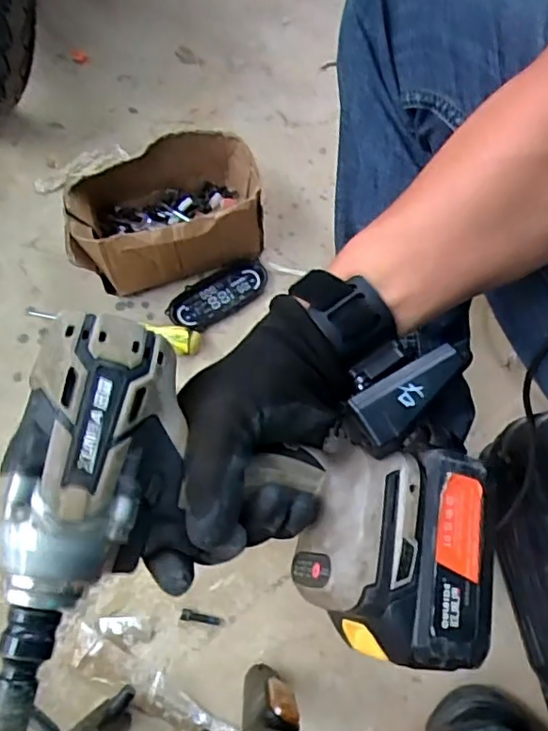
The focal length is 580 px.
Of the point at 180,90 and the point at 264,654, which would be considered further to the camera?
the point at 180,90

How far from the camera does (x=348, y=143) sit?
43.8 cm

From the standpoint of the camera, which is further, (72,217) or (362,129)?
(72,217)

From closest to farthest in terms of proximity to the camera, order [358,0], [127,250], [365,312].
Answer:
[365,312] → [358,0] → [127,250]

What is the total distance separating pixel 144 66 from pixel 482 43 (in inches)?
25.94

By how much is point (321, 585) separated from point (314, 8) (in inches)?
35.68

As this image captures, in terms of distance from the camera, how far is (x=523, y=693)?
54.1 cm

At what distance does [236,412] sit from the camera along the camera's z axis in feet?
0.889

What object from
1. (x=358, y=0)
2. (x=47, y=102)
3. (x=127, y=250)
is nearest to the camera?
(x=358, y=0)

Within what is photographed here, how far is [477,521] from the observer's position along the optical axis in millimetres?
315

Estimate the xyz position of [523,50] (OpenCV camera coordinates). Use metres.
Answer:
(0.144, -0.182, 0.337)

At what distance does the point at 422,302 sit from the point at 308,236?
0.463 meters

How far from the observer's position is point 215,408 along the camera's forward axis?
10.68 inches

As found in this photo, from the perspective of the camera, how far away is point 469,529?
31.2 centimetres

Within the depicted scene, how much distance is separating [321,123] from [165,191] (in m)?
0.257

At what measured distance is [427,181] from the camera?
1.018 ft

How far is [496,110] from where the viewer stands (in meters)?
0.296

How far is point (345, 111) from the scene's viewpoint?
1.400 feet

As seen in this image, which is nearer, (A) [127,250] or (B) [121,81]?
(A) [127,250]

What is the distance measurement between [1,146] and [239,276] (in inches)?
15.38

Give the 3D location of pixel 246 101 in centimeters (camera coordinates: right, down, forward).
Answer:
(-4.0, -38.2, 84.4)

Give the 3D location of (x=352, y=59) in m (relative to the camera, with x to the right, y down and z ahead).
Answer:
(0.053, -0.207, 0.395)

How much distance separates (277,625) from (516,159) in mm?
465
